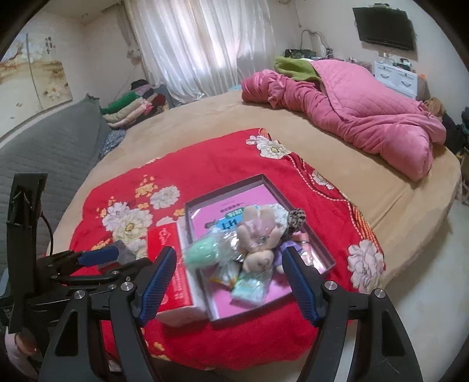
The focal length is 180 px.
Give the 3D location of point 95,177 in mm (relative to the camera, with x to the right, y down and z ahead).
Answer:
(-836, -148, 882)

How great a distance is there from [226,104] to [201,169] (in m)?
0.87

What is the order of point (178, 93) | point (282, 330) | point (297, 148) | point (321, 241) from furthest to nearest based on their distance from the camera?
point (178, 93), point (297, 148), point (321, 241), point (282, 330)

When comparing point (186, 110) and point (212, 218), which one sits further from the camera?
point (186, 110)

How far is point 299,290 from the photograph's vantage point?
0.09 m

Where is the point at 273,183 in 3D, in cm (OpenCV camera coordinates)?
(10.3, -4.3, 43.4)

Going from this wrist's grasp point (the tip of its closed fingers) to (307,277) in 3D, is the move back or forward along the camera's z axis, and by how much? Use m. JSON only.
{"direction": "back", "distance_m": 0.042}

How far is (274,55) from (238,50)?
66.7 centimetres

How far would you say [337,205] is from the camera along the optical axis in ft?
1.20

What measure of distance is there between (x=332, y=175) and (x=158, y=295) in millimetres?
509

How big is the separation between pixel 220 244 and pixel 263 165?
0.33 m

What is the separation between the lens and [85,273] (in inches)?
14.73

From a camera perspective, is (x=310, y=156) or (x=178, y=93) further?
(x=178, y=93)

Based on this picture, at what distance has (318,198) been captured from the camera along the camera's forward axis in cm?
40.0

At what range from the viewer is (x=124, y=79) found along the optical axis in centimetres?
188.0

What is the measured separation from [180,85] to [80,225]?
248.1 cm

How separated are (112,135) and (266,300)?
5.986 feet

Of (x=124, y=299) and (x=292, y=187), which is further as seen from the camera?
(x=292, y=187)

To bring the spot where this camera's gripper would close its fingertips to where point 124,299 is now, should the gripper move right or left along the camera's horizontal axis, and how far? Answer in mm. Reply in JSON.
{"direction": "left", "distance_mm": 52}

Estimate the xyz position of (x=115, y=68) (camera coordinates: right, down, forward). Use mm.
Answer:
(-1675, -1908, 1673)

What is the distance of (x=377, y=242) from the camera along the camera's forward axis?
0.894 feet

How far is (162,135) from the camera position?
3.382 feet

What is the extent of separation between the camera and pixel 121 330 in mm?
50

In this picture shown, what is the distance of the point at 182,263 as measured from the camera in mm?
272

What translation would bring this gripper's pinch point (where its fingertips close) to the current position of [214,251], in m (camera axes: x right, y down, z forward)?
(-0.027, 0.041, 0.143)

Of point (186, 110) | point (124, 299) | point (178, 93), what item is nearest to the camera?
point (124, 299)

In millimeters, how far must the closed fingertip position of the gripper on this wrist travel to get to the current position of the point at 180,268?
173
